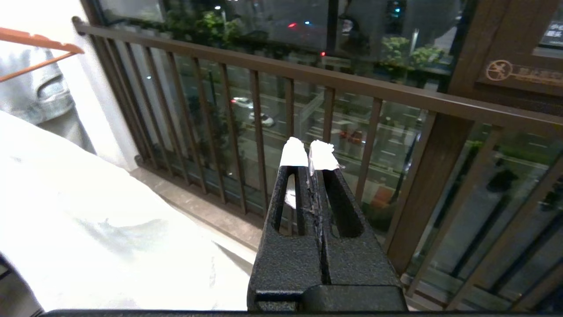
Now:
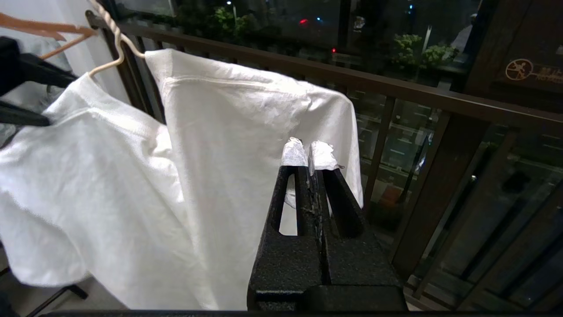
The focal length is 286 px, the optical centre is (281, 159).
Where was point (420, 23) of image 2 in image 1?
[408, 26]
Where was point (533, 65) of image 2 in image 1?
[512, 66]
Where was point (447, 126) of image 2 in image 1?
[433, 126]
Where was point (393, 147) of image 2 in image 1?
[383, 148]
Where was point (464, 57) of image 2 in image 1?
[450, 58]
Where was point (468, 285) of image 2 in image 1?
[458, 281]
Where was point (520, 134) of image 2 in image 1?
[502, 132]
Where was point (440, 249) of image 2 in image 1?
[430, 247]
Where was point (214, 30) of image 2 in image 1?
[204, 35]
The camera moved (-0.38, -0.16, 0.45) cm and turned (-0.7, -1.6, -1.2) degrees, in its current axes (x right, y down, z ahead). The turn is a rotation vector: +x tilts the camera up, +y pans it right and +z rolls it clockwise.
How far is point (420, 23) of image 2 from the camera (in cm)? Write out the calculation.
Same point in image 1: (408, 26)
Lens distortion: small
With the camera's turn undone = (408, 26) rotated by (0.7, 1.6, 1.2) degrees = (421, 23)
Parallax in x = 421 - 420 = 1 px, too small to triangulate
Depth by eye ≈ 55.5 cm
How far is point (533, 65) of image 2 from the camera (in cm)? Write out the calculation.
Same point in image 1: (512, 66)
Lens distortion: small
With the camera's turn undone = (512, 66) rotated by (0.7, 1.6, 1.2) degrees = (528, 65)
Parallax in x = 528 - 533 = -5 px, too small to triangulate
Depth by eye ≈ 46.3 cm
